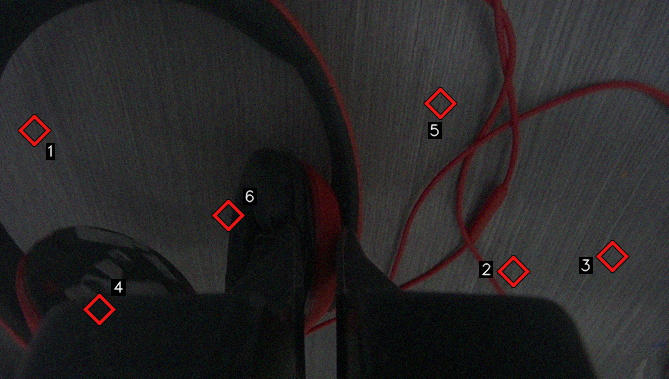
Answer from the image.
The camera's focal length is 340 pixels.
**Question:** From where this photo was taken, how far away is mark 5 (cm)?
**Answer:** Approximately 17.2 cm.

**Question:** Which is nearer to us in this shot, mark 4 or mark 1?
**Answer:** Mark 4.

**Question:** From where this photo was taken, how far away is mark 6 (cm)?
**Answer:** Approximately 22.0 cm.

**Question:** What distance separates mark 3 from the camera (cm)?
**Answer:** Approximately 20.2 cm.

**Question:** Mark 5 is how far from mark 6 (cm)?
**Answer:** Approximately 14.3 cm.

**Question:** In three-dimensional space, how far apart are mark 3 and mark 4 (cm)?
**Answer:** Approximately 25.6 cm.

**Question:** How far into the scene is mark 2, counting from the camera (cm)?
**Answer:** Approximately 21.5 cm.

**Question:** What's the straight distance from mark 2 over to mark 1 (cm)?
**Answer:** Approximately 31.0 cm.

